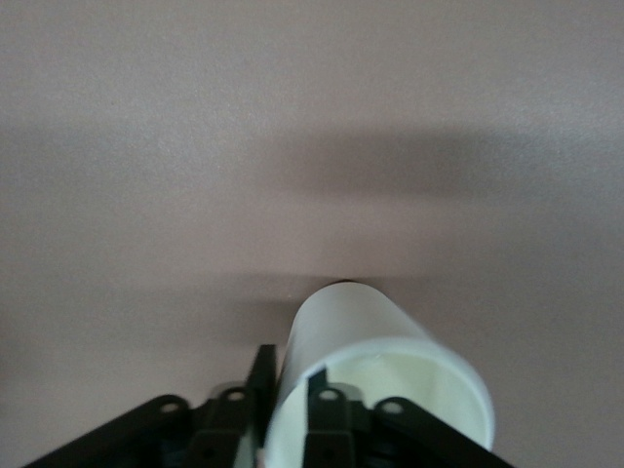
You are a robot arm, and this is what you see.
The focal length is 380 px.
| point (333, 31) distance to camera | 17.1cm. |
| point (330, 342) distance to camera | 12.4cm. |
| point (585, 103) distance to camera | 17.7cm. |
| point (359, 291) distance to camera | 18.2cm. |
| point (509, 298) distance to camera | 20.0cm. |
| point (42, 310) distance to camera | 20.7cm. |
